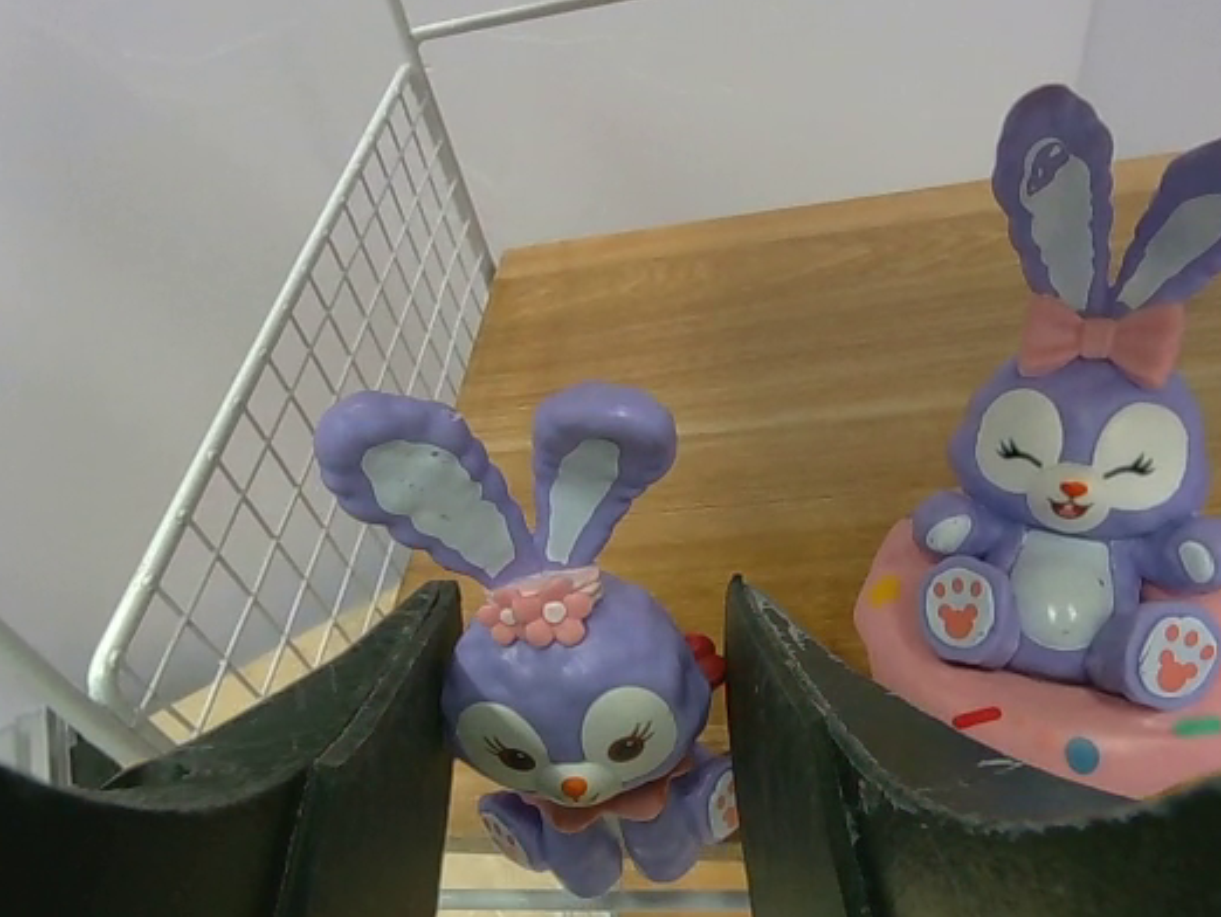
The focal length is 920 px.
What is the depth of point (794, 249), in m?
0.26
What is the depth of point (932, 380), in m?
0.21
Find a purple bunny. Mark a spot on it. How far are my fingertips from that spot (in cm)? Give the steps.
Where the fingertips would meet: at (592, 602), depth ≈ 14.9 cm
Purple bunny: at (1079, 447), depth ≈ 13.5 cm
Forward = object depth - fingertip depth = 13.5 - 14.9 = -1.4 cm
Right of the fingertips ≈ 7.2 cm
Down from the fingertips ≈ -2.4 cm
Straight-line distance = sqrt(forward^2 + right^2 + down^2) = sqrt((-1.4)^2 + 7.2^2 + (-2.4)^2) = 7.7 cm
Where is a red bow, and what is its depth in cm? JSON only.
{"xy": [1140, 342], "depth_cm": 13.2}
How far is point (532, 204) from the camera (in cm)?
46.3
